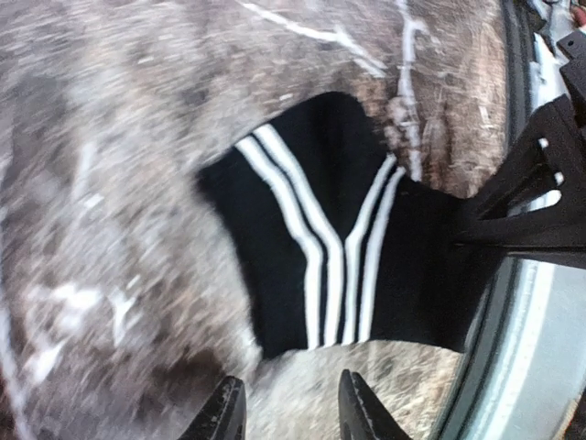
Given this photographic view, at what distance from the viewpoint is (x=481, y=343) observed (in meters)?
0.166

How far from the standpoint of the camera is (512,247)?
0.367 ft

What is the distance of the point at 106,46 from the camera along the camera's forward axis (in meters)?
0.086

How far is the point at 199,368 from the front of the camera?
0.328ft

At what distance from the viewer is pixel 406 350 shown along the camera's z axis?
138 millimetres

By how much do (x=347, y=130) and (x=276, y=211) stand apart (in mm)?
45

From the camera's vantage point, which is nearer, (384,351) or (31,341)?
(31,341)

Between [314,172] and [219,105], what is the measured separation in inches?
1.66

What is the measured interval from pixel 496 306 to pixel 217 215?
18.7cm

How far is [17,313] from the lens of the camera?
75 millimetres

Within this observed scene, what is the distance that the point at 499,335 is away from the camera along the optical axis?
6.94 inches

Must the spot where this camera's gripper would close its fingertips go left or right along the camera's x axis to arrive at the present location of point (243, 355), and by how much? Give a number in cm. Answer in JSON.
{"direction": "left", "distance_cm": 1.8}

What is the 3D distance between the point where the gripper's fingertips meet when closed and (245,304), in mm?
33

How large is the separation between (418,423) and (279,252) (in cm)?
13.7

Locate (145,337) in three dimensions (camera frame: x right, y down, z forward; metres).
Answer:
(-0.047, 0.039, 0.093)

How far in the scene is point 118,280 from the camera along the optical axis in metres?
0.090

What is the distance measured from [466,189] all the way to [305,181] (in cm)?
10.4

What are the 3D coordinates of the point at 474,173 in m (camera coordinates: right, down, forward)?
(0.111, -0.028, 0.159)

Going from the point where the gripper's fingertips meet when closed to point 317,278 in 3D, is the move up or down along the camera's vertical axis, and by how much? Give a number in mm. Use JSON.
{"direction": "up", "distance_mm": 33}

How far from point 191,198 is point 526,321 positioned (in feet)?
0.835

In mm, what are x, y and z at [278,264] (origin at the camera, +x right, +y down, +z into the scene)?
(-2, 15, 110)

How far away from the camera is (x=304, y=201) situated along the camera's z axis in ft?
0.367

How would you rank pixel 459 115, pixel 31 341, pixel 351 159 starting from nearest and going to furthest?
pixel 31 341, pixel 351 159, pixel 459 115

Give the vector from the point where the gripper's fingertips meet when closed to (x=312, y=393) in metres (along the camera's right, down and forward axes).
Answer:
(0.009, 0.018, 0.025)

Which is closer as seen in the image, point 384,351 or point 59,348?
point 59,348

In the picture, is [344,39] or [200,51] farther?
[344,39]

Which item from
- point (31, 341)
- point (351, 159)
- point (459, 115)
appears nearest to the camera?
point (31, 341)
